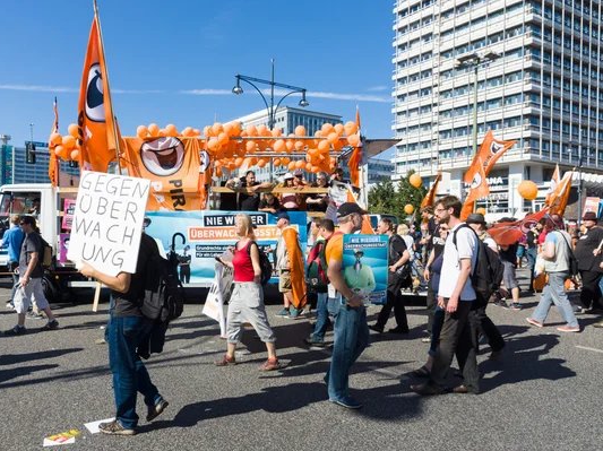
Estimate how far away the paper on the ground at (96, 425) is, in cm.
425.0
